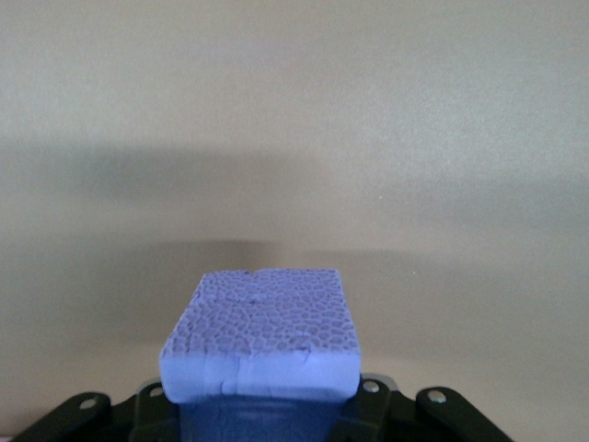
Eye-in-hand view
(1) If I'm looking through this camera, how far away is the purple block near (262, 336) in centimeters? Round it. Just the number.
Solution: 11
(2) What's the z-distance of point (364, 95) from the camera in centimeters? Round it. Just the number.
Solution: 21
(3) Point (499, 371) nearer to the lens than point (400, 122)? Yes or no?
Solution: No
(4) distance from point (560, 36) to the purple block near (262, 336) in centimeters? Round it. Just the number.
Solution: 24
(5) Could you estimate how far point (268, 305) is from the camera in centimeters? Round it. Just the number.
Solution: 13
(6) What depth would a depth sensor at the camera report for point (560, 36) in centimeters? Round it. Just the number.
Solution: 20
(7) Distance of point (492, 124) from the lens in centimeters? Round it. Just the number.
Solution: 21
